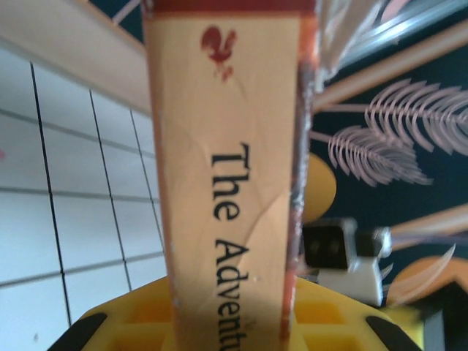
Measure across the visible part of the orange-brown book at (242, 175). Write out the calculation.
Physical size ≈ 2.3 cm
Edge pixels: (159, 175), (304, 175)
Size in pixels = 304 - 159 = 145 px
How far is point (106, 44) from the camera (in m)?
0.46
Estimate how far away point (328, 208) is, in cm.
66.9
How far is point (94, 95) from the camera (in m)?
0.51
